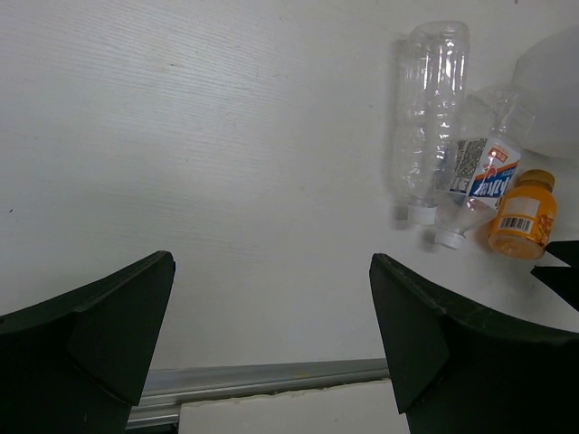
Distance from the fingertips to the orange bottle seen at <521, 226>: 42 cm.
